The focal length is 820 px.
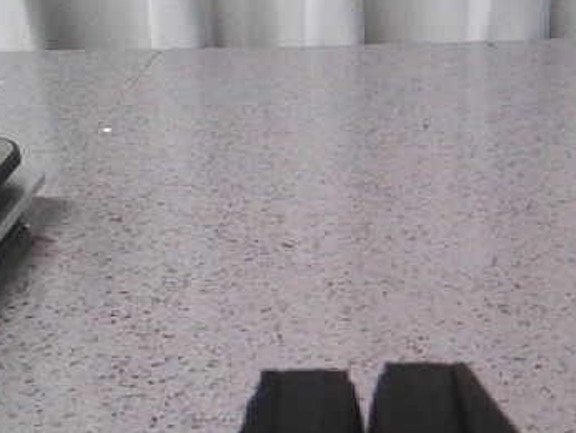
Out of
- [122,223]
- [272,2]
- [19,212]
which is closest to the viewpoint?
[19,212]

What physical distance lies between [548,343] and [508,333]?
0.047 feet

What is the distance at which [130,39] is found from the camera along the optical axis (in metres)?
0.709

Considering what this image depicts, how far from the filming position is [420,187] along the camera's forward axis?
413 mm

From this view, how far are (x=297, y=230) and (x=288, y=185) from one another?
0.053 meters

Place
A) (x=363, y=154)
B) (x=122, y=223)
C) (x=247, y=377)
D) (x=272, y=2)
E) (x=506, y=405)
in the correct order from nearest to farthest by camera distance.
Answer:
(x=506, y=405), (x=247, y=377), (x=122, y=223), (x=363, y=154), (x=272, y=2)

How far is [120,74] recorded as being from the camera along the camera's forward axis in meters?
0.626

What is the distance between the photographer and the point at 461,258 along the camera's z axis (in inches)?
13.51

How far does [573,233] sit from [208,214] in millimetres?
170

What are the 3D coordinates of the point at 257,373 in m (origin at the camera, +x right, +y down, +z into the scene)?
(-0.010, 0.053, 0.278)

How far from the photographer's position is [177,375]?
28.1 centimetres

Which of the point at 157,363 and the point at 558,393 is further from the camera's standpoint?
the point at 157,363

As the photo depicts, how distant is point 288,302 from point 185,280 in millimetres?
47

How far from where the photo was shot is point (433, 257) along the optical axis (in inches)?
13.62

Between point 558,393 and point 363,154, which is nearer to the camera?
point 558,393

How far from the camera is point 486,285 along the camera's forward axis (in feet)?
1.058

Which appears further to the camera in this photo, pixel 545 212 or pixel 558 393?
pixel 545 212

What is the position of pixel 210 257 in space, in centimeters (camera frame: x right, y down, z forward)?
(-3.3, 1.8, 35.6)

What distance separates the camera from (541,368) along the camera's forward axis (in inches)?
10.74

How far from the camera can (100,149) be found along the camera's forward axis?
48.3 cm

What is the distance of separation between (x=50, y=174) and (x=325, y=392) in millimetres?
376

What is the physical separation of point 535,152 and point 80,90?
32.3 cm

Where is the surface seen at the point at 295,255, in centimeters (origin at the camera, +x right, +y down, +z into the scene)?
(0.3, 1.7, 35.4)
